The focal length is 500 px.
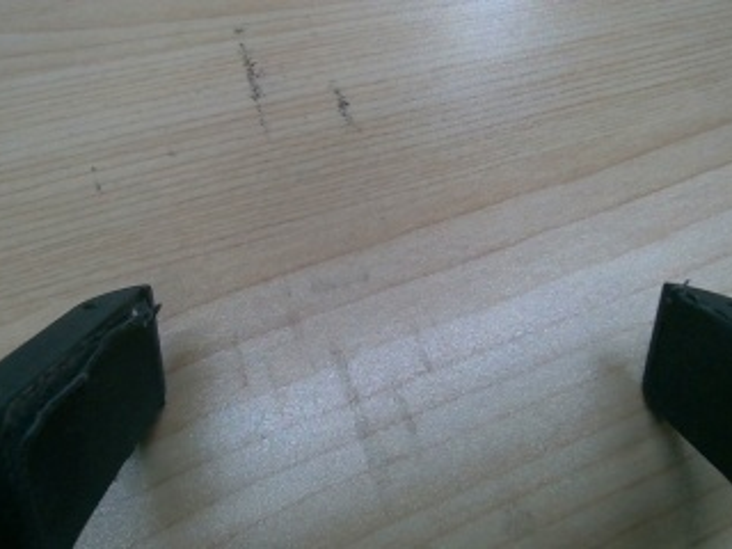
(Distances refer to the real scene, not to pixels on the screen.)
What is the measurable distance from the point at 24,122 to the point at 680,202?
0.171 metres

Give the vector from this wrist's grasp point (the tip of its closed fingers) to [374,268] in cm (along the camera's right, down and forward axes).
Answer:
(-0.4, -0.9, 0.0)

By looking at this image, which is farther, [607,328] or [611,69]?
[611,69]

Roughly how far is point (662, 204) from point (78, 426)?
0.134m

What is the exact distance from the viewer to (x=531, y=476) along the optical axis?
0.328 feet

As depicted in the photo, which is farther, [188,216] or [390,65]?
[390,65]

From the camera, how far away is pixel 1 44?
139 millimetres

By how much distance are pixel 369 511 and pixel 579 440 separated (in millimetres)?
46

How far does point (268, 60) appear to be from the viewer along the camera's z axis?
0.139 metres

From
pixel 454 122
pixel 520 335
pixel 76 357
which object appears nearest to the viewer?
pixel 76 357

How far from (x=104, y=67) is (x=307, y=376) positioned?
0.105m

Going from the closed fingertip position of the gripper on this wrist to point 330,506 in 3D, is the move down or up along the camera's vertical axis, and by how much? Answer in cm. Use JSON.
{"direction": "down", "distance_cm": 3.7}

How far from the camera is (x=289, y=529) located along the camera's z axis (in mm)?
93

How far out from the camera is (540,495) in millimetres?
99

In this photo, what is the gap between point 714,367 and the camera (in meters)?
0.076

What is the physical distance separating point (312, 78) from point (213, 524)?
11.1 centimetres

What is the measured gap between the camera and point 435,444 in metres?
0.101

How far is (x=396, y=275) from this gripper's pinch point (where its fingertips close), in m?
0.007

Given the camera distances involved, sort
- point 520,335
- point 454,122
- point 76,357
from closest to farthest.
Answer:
1. point 76,357
2. point 520,335
3. point 454,122

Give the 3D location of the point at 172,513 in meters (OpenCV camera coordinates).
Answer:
(-0.037, 0.046, 0.093)

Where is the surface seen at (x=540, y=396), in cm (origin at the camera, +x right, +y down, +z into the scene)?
(3.7, 2.6, 10.6)

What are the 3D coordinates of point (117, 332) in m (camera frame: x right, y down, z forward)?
(-0.036, 0.008, 0.071)

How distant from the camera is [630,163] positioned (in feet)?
0.432

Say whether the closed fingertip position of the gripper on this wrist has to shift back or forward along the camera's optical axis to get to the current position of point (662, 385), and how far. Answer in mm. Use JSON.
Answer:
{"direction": "back", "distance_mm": 24}

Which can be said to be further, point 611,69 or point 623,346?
point 611,69

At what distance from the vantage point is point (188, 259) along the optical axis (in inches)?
4.46

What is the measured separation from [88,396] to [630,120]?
0.144 m
